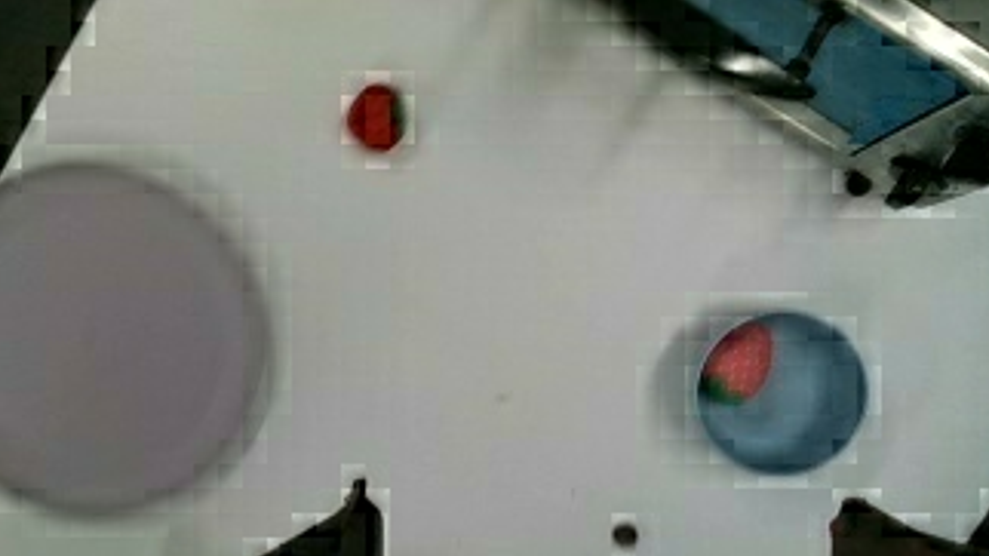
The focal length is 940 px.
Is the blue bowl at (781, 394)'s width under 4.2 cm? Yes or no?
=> No.
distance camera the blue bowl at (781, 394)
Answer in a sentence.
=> The z-distance from the camera to the blue bowl at (781, 394) is 58.8 cm.
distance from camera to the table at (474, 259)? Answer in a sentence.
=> The distance from the camera to the table at (474, 259) is 58.9 cm.
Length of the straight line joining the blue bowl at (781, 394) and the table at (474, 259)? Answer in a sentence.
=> As the crow flies, the blue bowl at (781, 394) to the table at (474, 259) is 20.8 cm.
